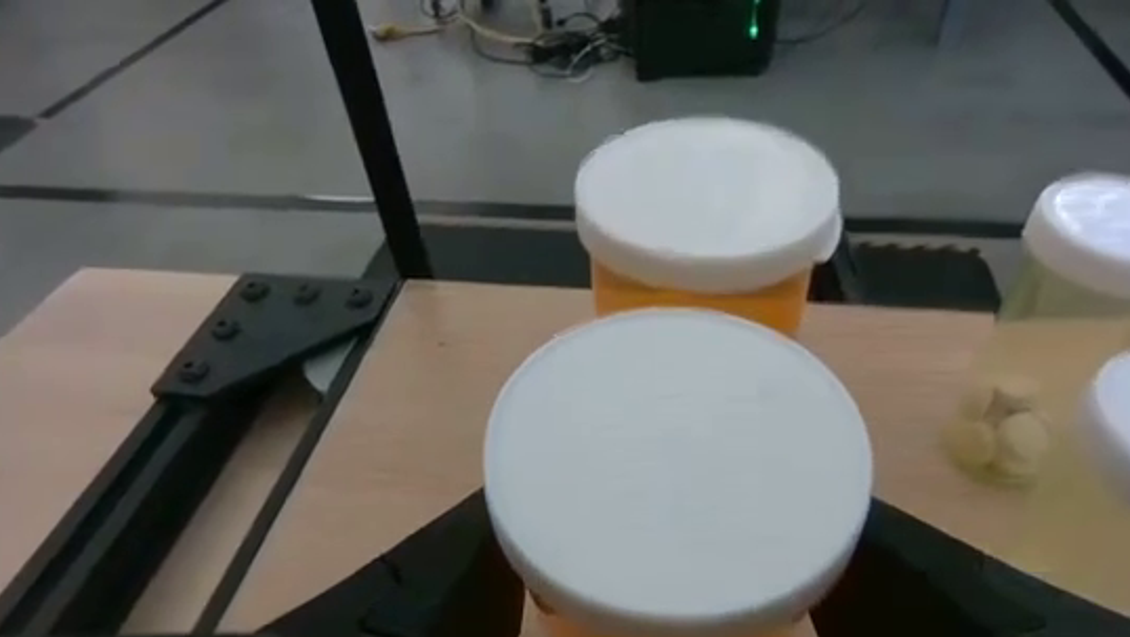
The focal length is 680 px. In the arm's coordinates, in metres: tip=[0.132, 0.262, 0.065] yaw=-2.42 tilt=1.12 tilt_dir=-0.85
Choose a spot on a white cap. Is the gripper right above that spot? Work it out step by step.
White cap: pixel (677, 495)
Going straight down, the gripper lands at: (660, 503)
Offset right in the image ~ -0.001 m
Offset up in the image ~ -0.019 m
Image right, in the arm's axes = (cos(yaw), sin(yaw)) = (cos(-2.42), sin(-2.42)) = (-0.751, -0.661)
Image up, in the arm's axes = (-sin(yaw), cos(yaw)) = (0.661, -0.751)
Move = offset right * image right + offset up * image up = -0.001 * (-0.751, -0.661) + (-0.019) * (0.661, -0.751) = (-0.012, 0.015) m
Target = tip + move = (0.132, 0.262) + (-0.012, 0.015) = (0.120, 0.277) m
Length of the move = sqrt((-0.012)**2 + 0.015**2) = 0.019 m
Lined up (within 0.02 m)? 0.019 < 0.02, so yes
